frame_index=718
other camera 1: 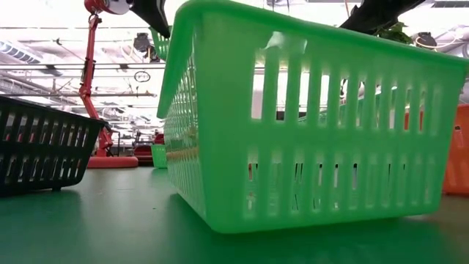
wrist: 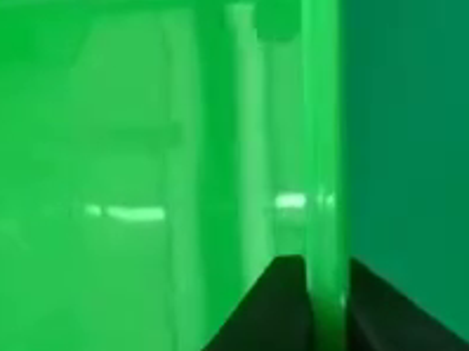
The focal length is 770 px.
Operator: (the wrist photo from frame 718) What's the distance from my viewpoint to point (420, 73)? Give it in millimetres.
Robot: 371 millimeters
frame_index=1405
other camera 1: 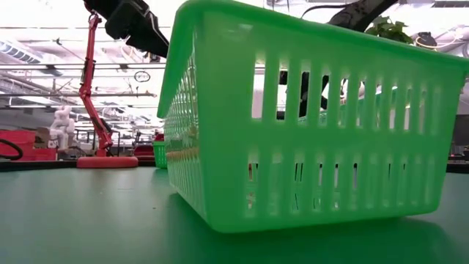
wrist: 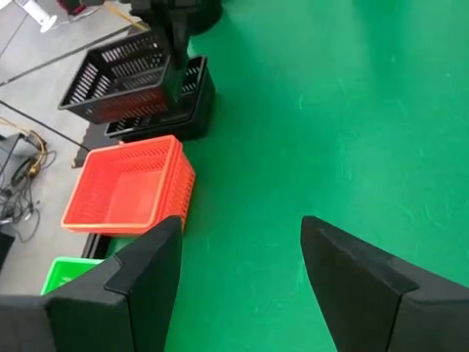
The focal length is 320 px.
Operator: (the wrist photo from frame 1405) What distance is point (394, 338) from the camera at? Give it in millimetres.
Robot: 62 millimeters
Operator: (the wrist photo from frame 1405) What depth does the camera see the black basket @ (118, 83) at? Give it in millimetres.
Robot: 473 millimeters
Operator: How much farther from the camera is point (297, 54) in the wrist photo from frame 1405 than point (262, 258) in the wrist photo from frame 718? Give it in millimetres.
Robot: 268 millimeters
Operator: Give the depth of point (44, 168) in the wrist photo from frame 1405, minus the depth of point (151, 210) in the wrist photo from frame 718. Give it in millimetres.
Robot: 2100 millimeters
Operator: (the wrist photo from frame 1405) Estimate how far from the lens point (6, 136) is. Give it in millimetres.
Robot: 2593 millimeters
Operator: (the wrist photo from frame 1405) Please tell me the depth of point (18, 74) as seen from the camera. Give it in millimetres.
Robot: 3498 millimeters
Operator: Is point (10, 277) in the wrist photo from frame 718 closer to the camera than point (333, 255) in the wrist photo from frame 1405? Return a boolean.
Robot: false
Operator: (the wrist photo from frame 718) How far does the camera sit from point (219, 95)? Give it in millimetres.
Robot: 174 millimeters
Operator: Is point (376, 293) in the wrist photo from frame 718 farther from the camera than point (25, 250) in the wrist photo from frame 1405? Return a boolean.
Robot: false
